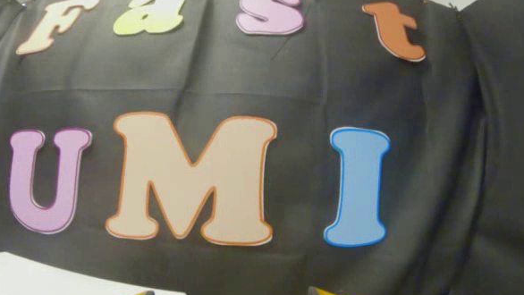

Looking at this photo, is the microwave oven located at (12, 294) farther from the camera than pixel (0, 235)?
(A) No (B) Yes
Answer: (A) No
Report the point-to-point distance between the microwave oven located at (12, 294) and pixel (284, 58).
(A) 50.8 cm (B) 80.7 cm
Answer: (B) 80.7 cm
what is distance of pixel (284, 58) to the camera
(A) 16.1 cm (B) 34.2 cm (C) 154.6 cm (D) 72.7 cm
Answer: (D) 72.7 cm
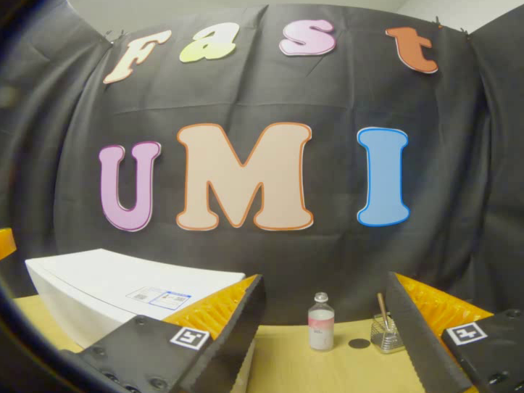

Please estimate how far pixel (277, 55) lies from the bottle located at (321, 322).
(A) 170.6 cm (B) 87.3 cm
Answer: (B) 87.3 cm
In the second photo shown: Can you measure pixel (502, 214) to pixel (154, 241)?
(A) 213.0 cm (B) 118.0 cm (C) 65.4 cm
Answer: (B) 118.0 cm
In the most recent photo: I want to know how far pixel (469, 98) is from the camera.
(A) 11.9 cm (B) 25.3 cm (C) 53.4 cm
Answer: (C) 53.4 cm
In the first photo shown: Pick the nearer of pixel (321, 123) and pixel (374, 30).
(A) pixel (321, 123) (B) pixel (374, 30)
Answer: (A) pixel (321, 123)
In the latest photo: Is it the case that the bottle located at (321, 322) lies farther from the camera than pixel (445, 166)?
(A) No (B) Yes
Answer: (A) No
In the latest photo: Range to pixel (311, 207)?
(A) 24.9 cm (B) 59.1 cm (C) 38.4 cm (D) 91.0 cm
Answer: (B) 59.1 cm
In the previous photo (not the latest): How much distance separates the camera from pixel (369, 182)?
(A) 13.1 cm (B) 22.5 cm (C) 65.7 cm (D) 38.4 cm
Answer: (C) 65.7 cm
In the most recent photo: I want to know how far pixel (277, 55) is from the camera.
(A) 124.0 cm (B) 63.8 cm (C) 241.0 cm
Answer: (B) 63.8 cm
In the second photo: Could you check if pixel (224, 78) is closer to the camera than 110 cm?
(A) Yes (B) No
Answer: (A) Yes
